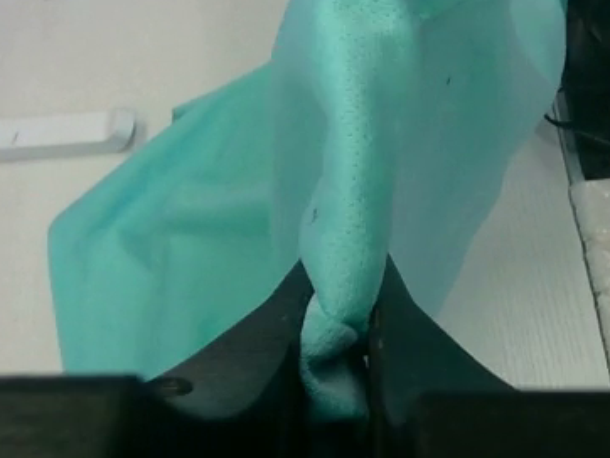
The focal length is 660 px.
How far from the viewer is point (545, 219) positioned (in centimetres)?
47.8

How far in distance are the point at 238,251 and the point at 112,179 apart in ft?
0.408

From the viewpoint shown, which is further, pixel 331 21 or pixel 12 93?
pixel 12 93

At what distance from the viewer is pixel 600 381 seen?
1.403ft

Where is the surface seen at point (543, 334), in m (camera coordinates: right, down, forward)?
(0.165, 0.073, 0.446)

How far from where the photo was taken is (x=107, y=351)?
0.477 metres

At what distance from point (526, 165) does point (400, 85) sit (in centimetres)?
41.0

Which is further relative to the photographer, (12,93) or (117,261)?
(12,93)

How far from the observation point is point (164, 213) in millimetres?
492

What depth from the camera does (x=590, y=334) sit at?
0.440m

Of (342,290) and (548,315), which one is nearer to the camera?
(342,290)

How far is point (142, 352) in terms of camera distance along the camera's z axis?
464mm

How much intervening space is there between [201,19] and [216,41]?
3.1 cm

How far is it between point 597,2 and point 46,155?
1.444 feet

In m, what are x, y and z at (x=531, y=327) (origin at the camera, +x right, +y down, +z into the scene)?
(0.158, 0.069, 0.450)

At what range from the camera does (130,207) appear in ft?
1.660

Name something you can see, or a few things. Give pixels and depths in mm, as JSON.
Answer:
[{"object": "t-shirt", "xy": [400, 79], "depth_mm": 118}]

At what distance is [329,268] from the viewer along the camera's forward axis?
10.4 centimetres
